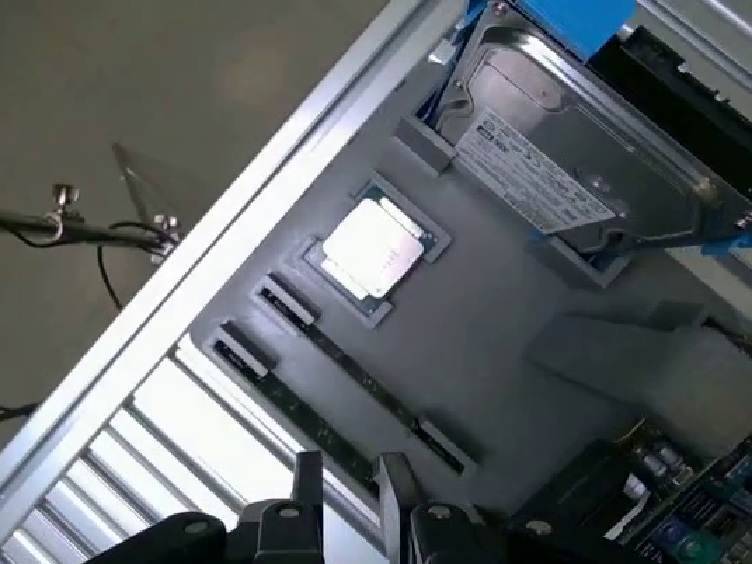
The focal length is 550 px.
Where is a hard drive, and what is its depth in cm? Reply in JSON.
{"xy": [539, 129], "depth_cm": 18.8}
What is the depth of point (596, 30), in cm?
14.6
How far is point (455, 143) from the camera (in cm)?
26.0
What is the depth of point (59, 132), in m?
1.22
